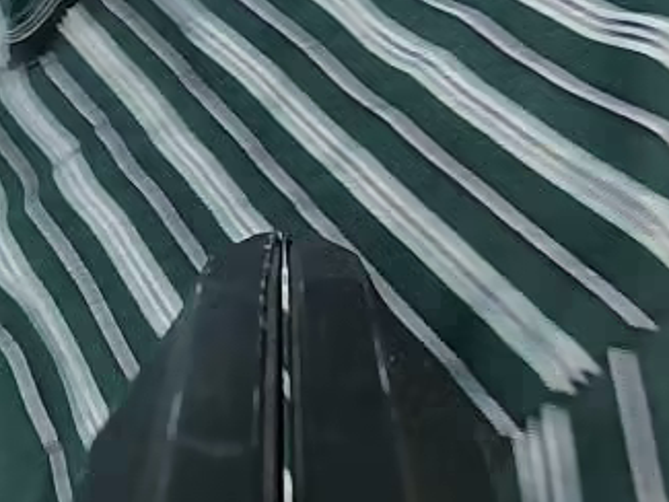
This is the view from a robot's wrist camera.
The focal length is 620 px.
[request] Is the point at <472, 342> more than 0.07 meters from where the picture was taken?
[reply] Yes.
[request] Is the point at <490, 385> more than 0.067 meters from where the picture was taken?
[reply] Yes.
[request] Is the point at <289, 97> more than 0.085 meters from where the picture was taken?
[reply] Yes.
[request] Is the point at <184, 319> more than 0.2 meters from where the picture was taken?
[reply] No.
[request] Is the point at <655, 145> more than 0.4 meters from where the picture was taken?
[reply] No.
